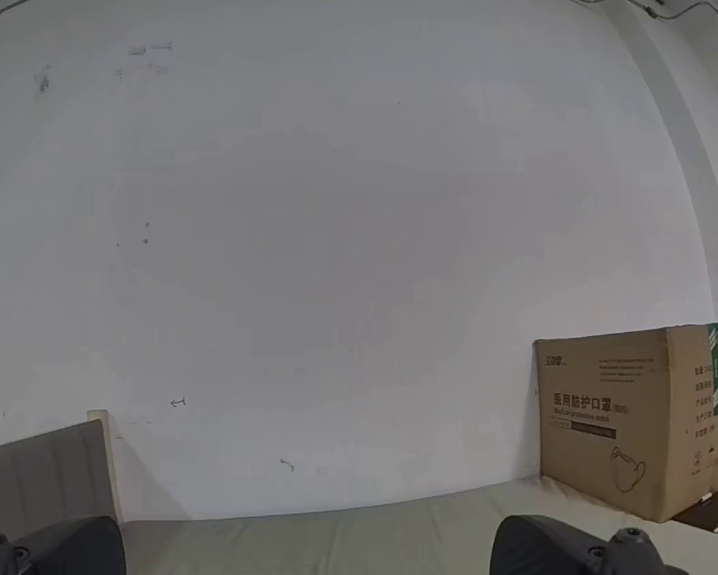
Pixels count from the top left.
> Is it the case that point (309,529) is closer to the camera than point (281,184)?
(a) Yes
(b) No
a
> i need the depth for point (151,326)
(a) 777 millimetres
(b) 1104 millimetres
b
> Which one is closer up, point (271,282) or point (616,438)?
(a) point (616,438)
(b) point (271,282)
a
